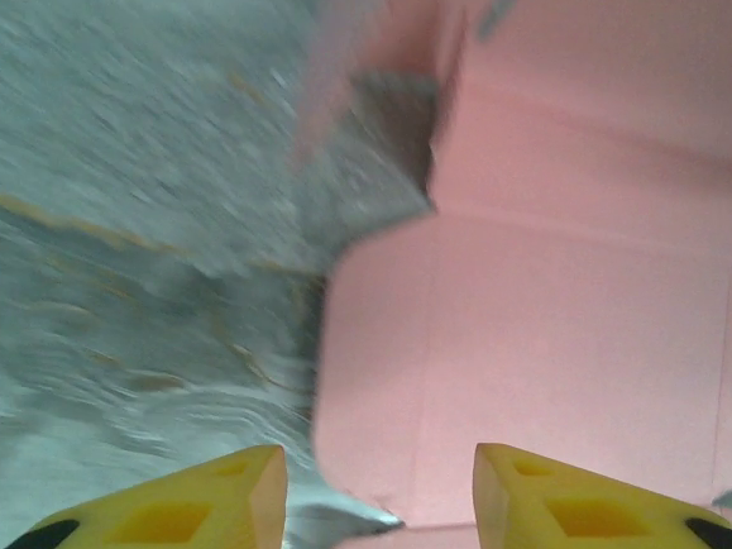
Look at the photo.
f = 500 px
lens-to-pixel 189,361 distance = 5.3 in
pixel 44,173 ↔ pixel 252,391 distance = 3.0 in
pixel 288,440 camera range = 5.7 in
